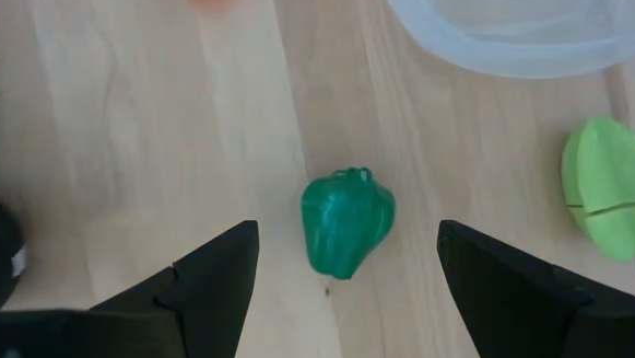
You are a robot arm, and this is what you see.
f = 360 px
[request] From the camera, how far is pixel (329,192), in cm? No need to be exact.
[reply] 17
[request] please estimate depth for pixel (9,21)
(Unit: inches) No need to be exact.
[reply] 8
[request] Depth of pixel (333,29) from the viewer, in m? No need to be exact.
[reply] 0.21
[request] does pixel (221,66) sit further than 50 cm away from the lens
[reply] no
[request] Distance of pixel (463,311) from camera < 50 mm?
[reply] no
